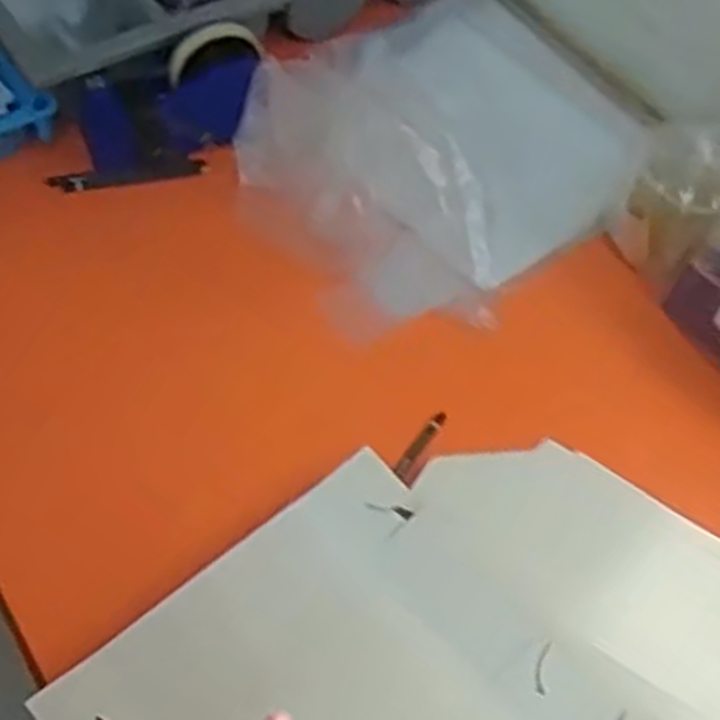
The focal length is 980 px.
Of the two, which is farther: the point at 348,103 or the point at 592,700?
the point at 348,103

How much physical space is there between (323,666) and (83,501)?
0.950 ft

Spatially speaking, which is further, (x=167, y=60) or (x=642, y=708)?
(x=167, y=60)

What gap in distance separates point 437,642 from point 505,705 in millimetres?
55

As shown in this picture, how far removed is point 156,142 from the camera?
844 mm

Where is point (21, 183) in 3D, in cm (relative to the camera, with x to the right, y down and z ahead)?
(-29.2, -15.1, 82.2)

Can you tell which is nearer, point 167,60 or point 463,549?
point 463,549

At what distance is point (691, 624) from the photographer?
661 millimetres

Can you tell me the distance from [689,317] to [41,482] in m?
0.536

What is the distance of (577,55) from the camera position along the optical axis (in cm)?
100.5

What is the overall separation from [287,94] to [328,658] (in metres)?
0.405

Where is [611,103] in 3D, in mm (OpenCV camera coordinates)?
(245, -252, 997)

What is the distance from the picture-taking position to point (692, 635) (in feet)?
2.160

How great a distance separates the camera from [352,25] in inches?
39.85

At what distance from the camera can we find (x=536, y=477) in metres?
0.706

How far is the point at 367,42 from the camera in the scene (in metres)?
0.988

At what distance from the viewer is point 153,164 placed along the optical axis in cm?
85.2

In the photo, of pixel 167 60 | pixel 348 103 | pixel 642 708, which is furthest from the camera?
pixel 167 60

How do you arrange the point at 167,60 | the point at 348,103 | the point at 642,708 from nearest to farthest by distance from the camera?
the point at 642,708 < the point at 348,103 < the point at 167,60

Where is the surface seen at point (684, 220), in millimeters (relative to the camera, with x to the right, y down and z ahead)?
(241, -103, 759)

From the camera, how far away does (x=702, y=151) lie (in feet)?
2.491

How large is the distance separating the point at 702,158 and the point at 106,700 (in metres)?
0.568

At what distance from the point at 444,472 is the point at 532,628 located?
0.403 ft
